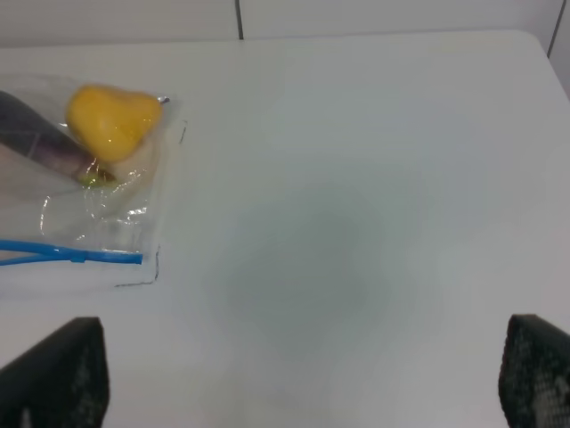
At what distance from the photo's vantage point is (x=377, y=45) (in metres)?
0.689

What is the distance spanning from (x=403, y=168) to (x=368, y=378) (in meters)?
0.225

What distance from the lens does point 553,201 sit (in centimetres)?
49.4

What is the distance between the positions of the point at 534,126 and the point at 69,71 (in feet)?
1.834

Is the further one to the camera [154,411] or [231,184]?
[231,184]

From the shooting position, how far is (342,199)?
51.3 centimetres

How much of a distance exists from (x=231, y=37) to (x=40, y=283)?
0.416 metres

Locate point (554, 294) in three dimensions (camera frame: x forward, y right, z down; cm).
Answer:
(42.8, 21.4, 6.1)

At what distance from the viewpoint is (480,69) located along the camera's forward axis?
0.637m

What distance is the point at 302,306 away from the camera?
437 mm

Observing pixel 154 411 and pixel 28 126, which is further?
pixel 28 126

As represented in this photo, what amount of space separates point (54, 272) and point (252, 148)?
22.9 centimetres

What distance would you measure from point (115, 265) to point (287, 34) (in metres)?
0.404

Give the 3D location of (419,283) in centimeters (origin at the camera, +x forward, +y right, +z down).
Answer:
(44.3, 11.3, 5.5)

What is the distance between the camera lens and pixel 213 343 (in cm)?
42.0

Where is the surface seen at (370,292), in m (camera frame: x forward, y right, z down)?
(0.441, 0.071, 0.062)

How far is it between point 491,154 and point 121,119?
367 mm

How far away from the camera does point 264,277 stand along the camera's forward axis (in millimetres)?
458

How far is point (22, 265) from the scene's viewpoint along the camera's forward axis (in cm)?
48.6

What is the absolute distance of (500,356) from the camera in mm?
396

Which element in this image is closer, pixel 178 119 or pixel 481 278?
pixel 481 278
